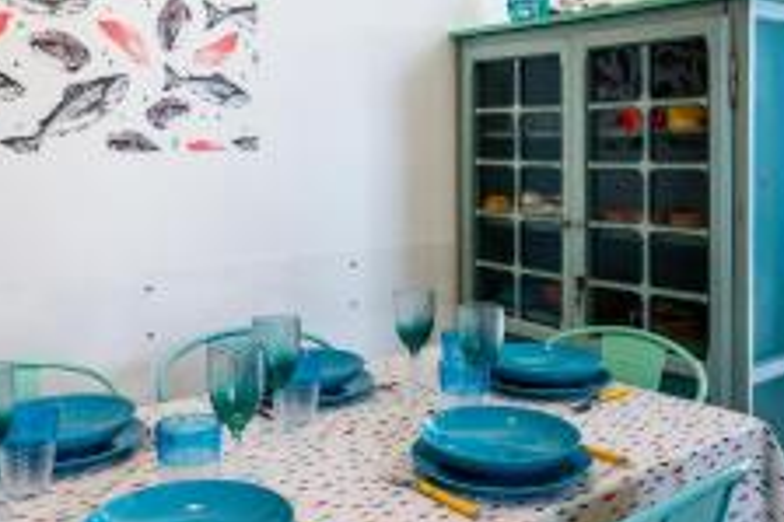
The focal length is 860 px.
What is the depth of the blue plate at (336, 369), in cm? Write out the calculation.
Edge pixels: (297, 369), (366, 369)
Actual span ≈ 12.9 cm
Apparent span = 366 - 297 = 69 px
Distance from the camera = focal length * actual span / apparent span = 860 * 12.9 / 69 = 160.8 cm
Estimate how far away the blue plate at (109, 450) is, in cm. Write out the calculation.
Edge pixels: (53, 471), (146, 434)
Actual span ≈ 15.0 cm
Apparent span = sqrt((146 - 53)^2 + (471 - 434)^2) = 100 px
Distance from the camera = focal length * actual span / apparent span = 860 * 15.0 / 100 = 129.0 cm
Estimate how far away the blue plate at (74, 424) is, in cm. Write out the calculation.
Edge pixels: (11, 413), (136, 413)
Actual span ≈ 20.0 cm
Apparent span = 136 - 11 = 125 px
Distance from the camera = focal length * actual span / apparent span = 860 * 20.0 / 125 = 137.6 cm
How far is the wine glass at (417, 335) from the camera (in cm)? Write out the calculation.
Edge pixels: (415, 286), (415, 385)
Actual span ≈ 18.2 cm
Apparent span = 385 - 286 = 99 px
Distance from the camera = focal length * actual span / apparent span = 860 * 18.2 / 99 = 158.1 cm
